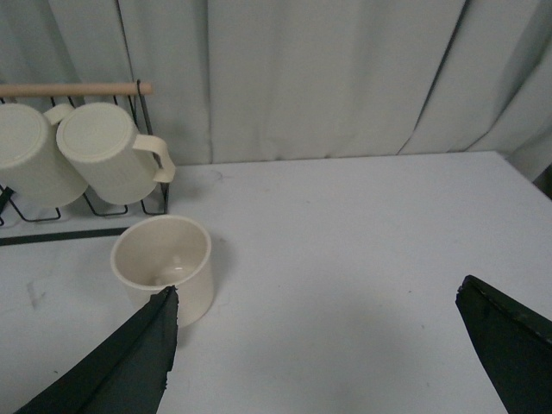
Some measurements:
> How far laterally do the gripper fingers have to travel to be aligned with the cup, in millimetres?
left by 143mm
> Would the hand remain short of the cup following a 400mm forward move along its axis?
no
